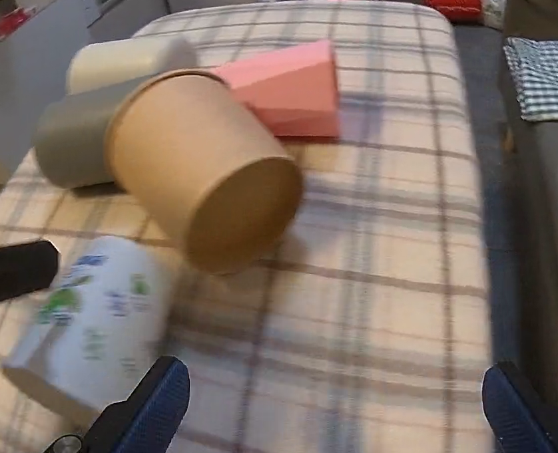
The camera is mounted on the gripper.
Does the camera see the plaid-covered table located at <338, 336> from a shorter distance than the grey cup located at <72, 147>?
yes
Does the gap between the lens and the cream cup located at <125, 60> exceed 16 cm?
yes
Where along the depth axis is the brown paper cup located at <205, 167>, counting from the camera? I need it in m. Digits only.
0.178
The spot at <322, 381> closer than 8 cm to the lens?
no
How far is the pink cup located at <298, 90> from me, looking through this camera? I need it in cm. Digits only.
24.9
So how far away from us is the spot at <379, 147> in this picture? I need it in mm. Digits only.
272
